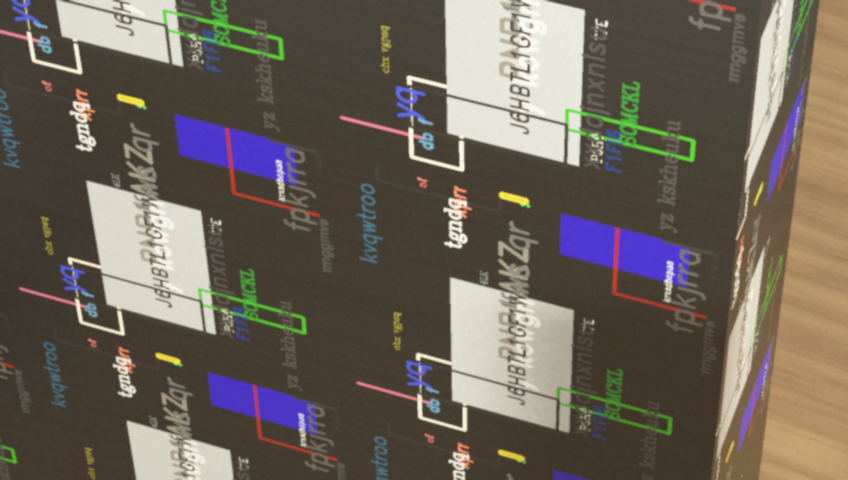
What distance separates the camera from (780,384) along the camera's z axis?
27.32 inches

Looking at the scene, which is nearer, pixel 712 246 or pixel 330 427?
pixel 712 246

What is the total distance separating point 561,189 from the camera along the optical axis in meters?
0.451

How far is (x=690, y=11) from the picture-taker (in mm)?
410

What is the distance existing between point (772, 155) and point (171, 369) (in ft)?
0.462

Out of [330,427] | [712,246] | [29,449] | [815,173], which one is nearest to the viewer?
[712,246]

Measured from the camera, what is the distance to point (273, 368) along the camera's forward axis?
52.0 cm

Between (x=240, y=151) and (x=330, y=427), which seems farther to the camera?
(x=330, y=427)

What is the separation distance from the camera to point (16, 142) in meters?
0.497

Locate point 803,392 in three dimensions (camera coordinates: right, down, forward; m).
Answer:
(0.101, 0.041, 0.692)

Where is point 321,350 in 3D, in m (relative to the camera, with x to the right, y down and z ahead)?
(-0.020, 0.022, 0.510)

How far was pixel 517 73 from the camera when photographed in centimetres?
43.4

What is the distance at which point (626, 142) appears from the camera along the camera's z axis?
1.433 feet

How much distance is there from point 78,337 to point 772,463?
0.217 meters

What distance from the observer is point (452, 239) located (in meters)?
0.471

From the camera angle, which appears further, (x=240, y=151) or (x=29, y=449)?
(x=29, y=449)

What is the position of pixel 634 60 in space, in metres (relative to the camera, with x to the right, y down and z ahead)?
(0.034, -0.029, 0.422)

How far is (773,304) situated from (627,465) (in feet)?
0.155

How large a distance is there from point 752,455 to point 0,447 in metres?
0.167

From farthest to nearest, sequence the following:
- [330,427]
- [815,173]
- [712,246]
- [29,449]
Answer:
[815,173] → [29,449] → [330,427] → [712,246]

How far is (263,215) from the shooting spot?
0.486 m

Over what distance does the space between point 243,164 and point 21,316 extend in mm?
85

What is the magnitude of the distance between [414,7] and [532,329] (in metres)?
0.078
